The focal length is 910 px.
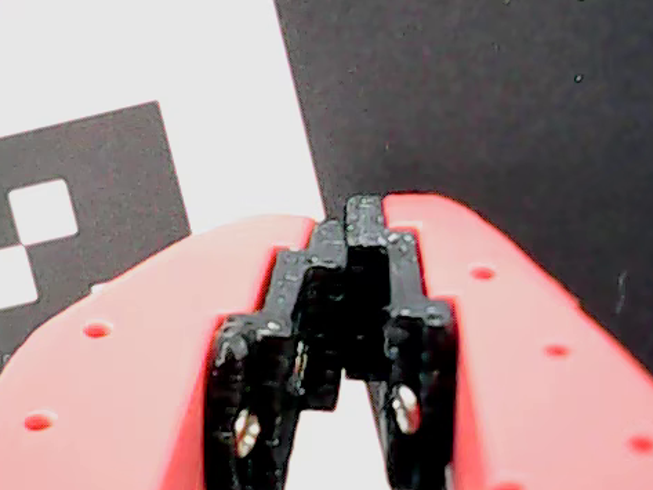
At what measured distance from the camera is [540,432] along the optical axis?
0.07m

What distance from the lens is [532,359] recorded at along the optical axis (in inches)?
3.12

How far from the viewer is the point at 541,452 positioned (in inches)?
2.66

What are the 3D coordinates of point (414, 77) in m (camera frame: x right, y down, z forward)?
(0.013, -0.024, 0.129)

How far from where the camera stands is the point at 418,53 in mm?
128

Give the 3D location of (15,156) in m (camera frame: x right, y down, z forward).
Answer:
(-0.046, -0.013, 0.133)

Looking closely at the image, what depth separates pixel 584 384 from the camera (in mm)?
76

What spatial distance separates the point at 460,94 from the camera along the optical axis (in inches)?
5.07

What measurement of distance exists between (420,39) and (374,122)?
1.3cm

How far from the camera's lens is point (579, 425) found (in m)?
0.07

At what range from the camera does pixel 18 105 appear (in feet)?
0.43

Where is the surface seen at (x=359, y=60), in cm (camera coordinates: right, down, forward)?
(0.5, -2.6, 12.8)

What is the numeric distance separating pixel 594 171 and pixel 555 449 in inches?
2.78

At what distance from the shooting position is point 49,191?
0.13 meters
